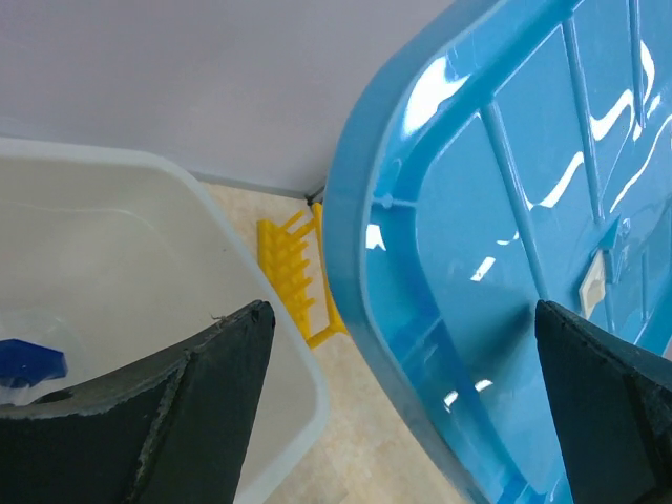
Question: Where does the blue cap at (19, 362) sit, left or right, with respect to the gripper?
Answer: Left

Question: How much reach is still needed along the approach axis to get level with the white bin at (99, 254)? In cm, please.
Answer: 14.1 centimetres

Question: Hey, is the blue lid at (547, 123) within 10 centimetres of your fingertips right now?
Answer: Yep

